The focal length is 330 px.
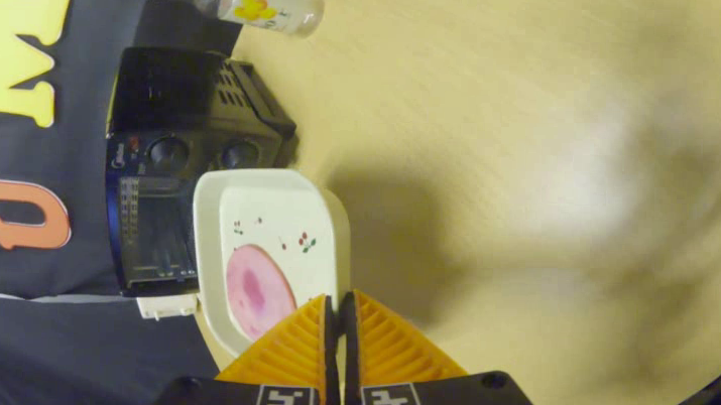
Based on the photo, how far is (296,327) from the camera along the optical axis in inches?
4.54

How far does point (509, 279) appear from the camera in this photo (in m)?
0.186

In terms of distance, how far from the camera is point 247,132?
285 millimetres

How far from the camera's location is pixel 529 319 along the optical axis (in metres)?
0.174

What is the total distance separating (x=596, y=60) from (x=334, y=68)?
0.238 m

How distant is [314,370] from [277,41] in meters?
0.420

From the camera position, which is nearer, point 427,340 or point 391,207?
point 427,340

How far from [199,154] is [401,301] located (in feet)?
0.755

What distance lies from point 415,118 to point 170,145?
205 millimetres

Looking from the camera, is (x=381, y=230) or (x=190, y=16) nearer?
(x=381, y=230)

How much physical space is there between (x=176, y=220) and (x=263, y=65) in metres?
0.343

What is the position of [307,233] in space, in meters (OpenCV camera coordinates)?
(-0.028, 0.019, 0.171)

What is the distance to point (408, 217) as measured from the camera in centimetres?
24.4

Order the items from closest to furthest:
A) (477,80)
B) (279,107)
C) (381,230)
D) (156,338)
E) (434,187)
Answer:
(477,80)
(434,187)
(381,230)
(279,107)
(156,338)

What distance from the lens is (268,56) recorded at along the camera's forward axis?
0.385 metres

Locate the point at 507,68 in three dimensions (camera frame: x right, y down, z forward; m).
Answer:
(0.096, -0.093, 0.174)

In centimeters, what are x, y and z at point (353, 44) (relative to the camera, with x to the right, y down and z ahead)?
(-0.4, -16.7, 27.0)

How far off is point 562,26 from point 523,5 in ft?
0.107

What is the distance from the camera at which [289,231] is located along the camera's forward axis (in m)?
0.180

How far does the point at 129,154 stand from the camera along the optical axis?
8.80 inches

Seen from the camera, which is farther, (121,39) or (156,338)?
(156,338)

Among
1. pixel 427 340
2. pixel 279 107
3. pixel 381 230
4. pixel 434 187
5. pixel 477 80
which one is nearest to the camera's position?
pixel 427 340

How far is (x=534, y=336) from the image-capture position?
170mm
